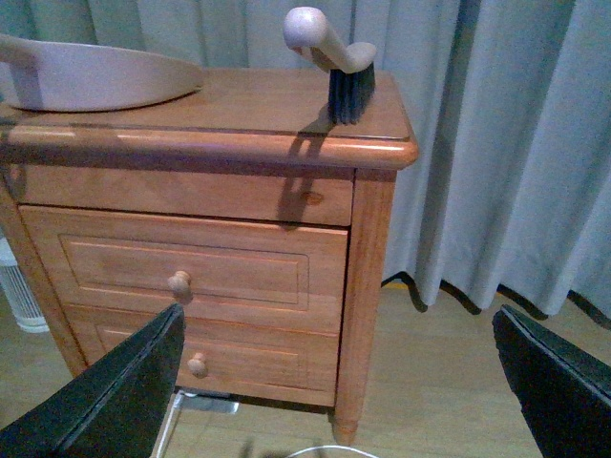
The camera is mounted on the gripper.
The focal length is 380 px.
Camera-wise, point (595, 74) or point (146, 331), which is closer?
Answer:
point (146, 331)
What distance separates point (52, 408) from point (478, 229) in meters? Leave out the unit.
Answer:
0.895
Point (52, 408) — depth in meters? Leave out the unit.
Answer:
0.064
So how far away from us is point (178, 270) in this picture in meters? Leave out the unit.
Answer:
0.440
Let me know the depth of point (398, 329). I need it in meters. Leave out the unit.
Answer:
0.875
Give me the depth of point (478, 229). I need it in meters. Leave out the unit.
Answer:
0.848
